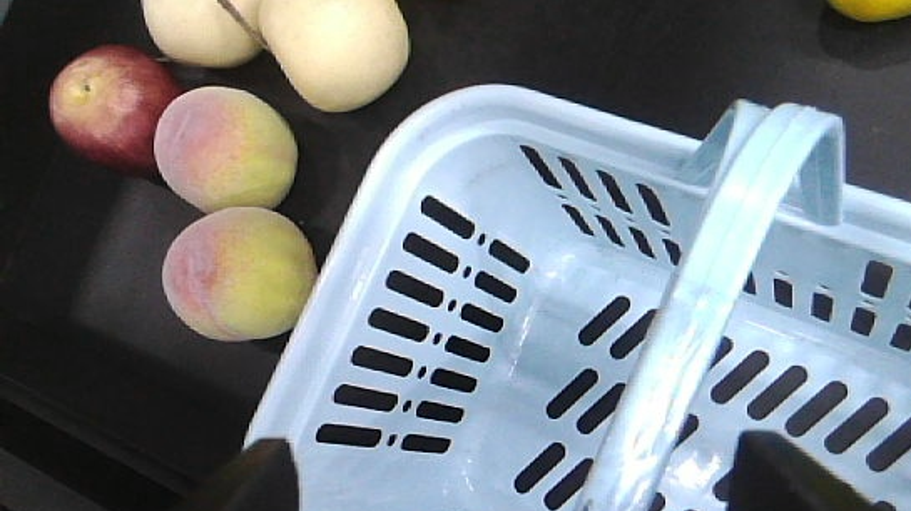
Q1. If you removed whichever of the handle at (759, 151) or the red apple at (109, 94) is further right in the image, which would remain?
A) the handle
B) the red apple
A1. B

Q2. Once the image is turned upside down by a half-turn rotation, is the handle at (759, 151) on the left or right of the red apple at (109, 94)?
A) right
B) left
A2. B

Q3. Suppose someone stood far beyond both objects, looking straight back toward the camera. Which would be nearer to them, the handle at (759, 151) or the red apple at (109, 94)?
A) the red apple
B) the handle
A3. A

